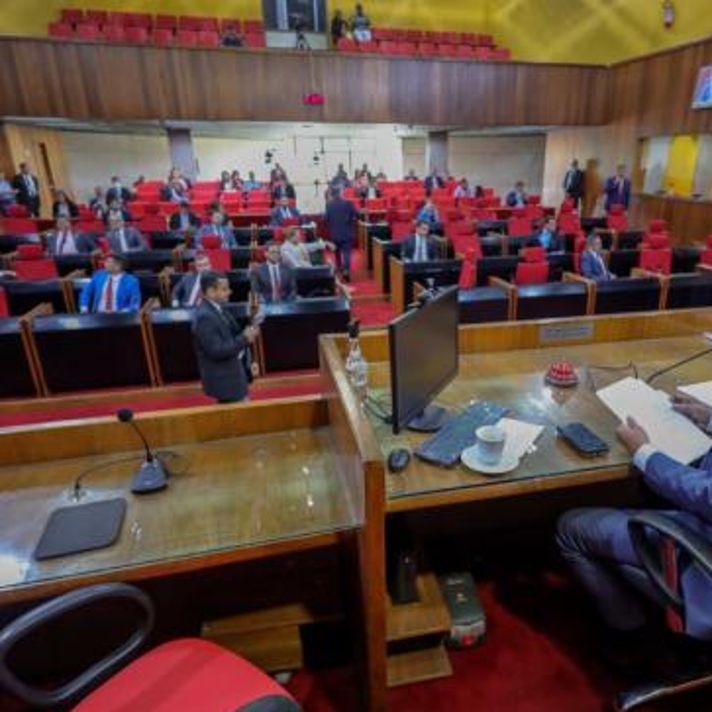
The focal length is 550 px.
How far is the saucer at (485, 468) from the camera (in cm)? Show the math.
Edges: (460, 458), (519, 464)
Real span across the line of sight ≈ 17.9 cm
Span in the image = √((519 − 460)² + (464 − 458)²) = 59 px
Depth = focal length × real span / span in the image = 550 × 17.9 / 59 = 166.9 cm
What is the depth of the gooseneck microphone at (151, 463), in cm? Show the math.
Edges: (130, 408), (147, 494)
Real span across the line of sight ≈ 27.4 cm
Span in the image = √((147 − 130)² + (494 − 408)²) = 88 px
Depth = focal length × real span / span in the image = 550 × 27.4 / 88 = 171.2 cm
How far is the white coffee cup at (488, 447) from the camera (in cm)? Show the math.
Edges: (490, 424), (490, 465)
Real span across the line of sight ≈ 12.1 cm
Span in the image = 465 − 424 = 41 px
Depth = focal length × real span / span in the image = 550 × 12.1 / 41 = 162.3 cm
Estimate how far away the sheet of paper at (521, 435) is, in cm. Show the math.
Edges: (500, 426), (544, 426)
Real span across the line of sight ≈ 14.4 cm
Span in the image = 544 − 500 = 44 px
Depth = focal length × real span / span in the image = 550 × 14.4 / 44 = 180.0 cm
